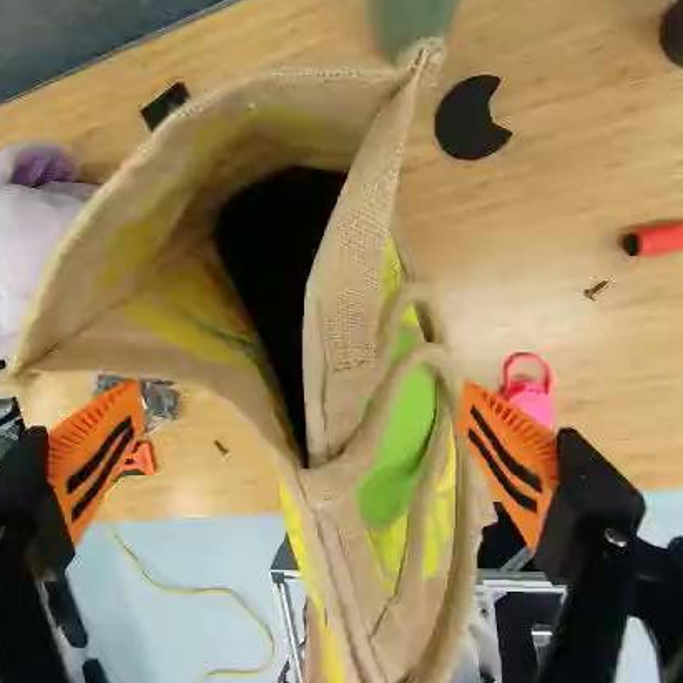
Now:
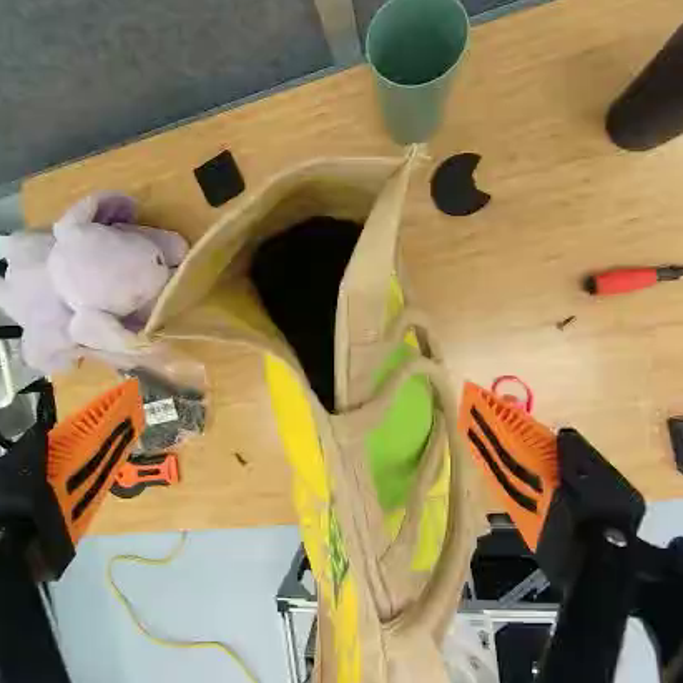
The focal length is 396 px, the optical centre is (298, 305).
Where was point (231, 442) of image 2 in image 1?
[209, 430]
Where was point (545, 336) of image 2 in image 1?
[574, 305]
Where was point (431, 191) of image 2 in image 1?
[435, 129]
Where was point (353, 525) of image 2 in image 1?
[337, 609]
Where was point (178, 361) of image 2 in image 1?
hidden
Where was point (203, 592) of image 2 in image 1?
[206, 546]
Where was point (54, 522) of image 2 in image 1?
on the gripper
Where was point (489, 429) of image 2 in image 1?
on the gripper
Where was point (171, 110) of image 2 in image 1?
[110, 33]
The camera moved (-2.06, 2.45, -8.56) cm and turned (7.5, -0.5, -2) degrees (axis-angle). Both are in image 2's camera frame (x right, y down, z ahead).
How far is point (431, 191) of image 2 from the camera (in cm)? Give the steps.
Match in image 1: (435, 129)
Lens distortion: small
Without the rotation = (435, 129) rotated by (-7.5, 0.5, 2) degrees = (437, 192)
Disparity in x = 437 − 431 = 6 px, too small to triangulate
Depth ≈ 50.8 cm
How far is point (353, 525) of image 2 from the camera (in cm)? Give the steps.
Match in image 1: (337, 609)
Lens distortion: small
Without the rotation = (337, 609) rotated by (-7.5, 0.5, 2) degrees = (333, 703)
Disparity in y = 703 − 525 = 178 px
Pixels from centre = 703 − 305 = 398 px
Depth = (focal length × move down − pixels from centre × move ahead) / disparity = (396 × 2.45 − 398 × (-8.56)) / 178 = (970.2 − (-3406.88)) / 178 = 4377.08 / 178 = 24.6 cm
